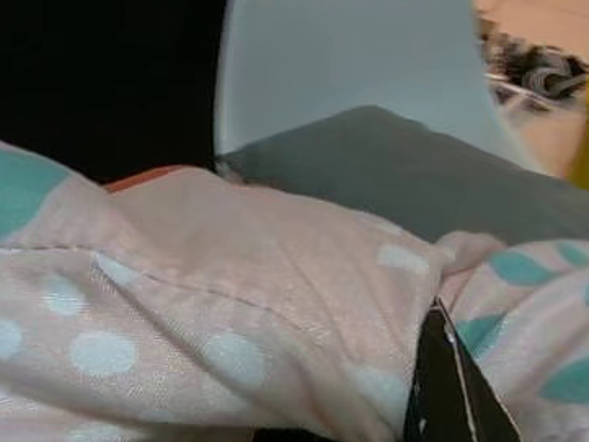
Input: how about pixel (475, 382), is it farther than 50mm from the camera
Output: yes
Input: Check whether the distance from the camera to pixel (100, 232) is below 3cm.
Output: no
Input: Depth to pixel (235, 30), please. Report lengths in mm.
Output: approximately 787mm
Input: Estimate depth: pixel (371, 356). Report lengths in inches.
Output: approximately 2.9in
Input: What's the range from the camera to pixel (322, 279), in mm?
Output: approximately 78mm
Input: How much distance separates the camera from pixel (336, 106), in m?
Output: approximately 0.852m
